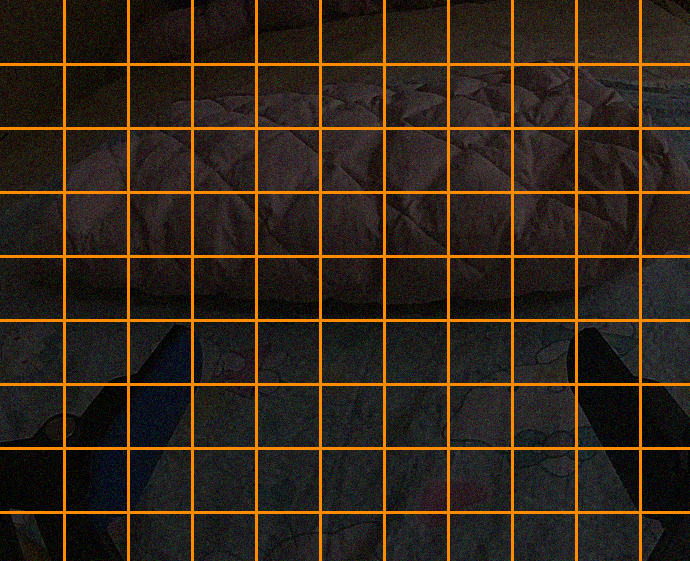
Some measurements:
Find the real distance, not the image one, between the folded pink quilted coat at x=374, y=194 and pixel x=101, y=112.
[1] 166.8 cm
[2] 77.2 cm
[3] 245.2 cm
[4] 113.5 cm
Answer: 4
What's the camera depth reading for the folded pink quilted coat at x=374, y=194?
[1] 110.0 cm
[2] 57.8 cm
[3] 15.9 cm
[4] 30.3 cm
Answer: 4
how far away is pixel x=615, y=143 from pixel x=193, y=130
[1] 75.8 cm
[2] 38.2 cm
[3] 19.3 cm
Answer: 2
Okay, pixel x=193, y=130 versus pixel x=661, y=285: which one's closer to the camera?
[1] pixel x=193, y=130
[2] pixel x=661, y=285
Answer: 2
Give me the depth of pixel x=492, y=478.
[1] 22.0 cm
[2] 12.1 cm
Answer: 1
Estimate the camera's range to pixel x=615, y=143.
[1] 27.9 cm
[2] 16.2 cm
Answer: 1
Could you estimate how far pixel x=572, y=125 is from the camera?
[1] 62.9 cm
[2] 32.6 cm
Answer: 2
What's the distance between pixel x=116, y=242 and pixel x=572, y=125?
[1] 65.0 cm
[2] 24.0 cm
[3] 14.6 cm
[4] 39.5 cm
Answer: 4
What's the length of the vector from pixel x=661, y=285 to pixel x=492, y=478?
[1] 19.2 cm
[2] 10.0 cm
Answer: 1
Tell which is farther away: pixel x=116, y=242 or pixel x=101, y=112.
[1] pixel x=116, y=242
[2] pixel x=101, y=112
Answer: 2
